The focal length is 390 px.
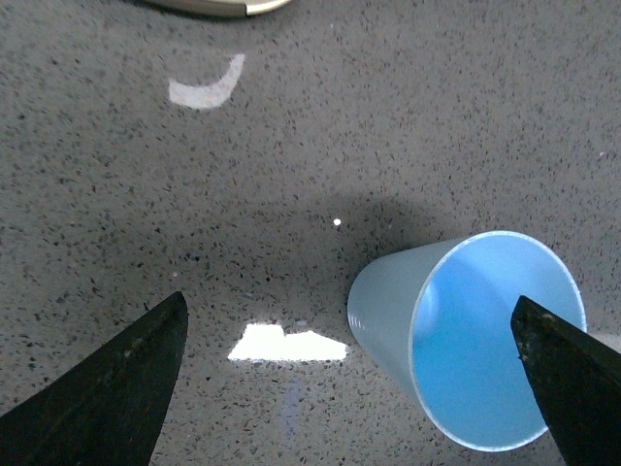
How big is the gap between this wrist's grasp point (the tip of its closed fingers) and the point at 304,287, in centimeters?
10.2

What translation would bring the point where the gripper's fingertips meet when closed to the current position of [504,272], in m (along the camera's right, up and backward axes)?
(0.075, 0.004, -0.066)

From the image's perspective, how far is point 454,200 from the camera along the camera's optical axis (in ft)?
0.758

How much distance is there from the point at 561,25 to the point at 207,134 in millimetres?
253

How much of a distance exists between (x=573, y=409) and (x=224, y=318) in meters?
0.147

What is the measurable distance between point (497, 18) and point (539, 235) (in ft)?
0.467

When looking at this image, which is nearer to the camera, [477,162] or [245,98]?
[245,98]

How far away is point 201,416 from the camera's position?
18.6cm

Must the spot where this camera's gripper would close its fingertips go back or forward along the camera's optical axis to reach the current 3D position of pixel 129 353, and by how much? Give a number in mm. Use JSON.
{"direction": "back", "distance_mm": 27}

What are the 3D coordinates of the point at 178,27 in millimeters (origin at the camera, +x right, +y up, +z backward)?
(-65, 104, -190)

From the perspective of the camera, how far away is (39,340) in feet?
0.547

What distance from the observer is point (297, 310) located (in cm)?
20.1

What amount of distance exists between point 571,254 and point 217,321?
23.1 cm

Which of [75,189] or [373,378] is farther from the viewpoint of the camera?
[373,378]

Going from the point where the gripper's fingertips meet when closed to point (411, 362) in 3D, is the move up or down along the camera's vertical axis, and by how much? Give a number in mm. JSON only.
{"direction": "down", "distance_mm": 23}

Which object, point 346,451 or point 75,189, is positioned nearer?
point 75,189

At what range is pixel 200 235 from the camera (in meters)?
0.188

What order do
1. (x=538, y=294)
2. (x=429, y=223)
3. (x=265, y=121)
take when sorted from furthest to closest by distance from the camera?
(x=429, y=223) > (x=265, y=121) > (x=538, y=294)

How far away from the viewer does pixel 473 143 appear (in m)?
0.237

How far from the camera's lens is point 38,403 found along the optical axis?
0.208 feet

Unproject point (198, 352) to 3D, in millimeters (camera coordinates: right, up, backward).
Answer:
(-54, -55, -186)

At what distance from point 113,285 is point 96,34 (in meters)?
0.117

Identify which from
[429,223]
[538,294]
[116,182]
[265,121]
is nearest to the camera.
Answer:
[538,294]

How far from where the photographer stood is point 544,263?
148 millimetres

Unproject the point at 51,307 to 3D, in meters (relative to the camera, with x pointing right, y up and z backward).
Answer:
(-0.113, -0.030, -0.169)

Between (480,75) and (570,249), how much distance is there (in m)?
0.128

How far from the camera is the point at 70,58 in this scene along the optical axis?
175 mm
